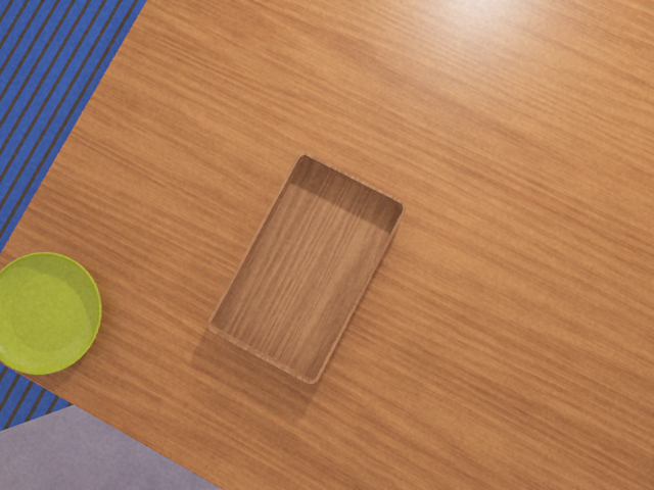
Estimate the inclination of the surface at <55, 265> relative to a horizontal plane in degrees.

25

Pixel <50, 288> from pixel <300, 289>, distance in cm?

32.6

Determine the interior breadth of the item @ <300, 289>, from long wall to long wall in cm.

14.5

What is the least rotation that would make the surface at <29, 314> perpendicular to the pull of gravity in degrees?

0

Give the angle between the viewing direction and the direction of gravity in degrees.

6

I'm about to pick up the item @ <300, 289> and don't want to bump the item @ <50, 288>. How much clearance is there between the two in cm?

13.9

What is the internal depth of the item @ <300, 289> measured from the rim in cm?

2.8

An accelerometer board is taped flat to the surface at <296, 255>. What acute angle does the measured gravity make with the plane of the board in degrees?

90

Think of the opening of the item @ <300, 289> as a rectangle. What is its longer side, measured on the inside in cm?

24.5

